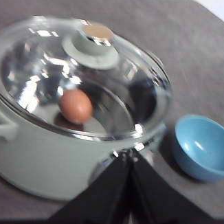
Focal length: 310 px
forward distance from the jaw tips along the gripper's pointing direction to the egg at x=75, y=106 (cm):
27.5
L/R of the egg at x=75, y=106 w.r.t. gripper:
left
